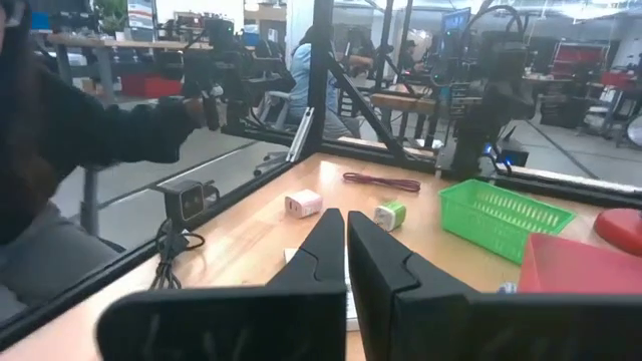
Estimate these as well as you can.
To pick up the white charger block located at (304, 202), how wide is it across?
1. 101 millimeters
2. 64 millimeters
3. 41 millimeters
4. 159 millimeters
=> 3.
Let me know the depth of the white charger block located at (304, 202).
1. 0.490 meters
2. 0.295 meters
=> 1.
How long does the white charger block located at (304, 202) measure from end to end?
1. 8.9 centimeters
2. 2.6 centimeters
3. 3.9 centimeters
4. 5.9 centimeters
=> 4.
